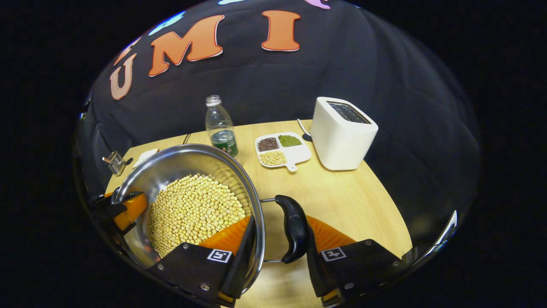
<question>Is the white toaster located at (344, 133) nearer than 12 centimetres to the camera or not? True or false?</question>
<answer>false</answer>
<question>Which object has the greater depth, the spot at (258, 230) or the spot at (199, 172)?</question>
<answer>the spot at (199, 172)</answer>
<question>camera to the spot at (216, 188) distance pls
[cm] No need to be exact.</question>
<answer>roughly 21 centimetres</answer>
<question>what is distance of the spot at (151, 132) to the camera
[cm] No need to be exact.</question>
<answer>roughly 48 centimetres</answer>
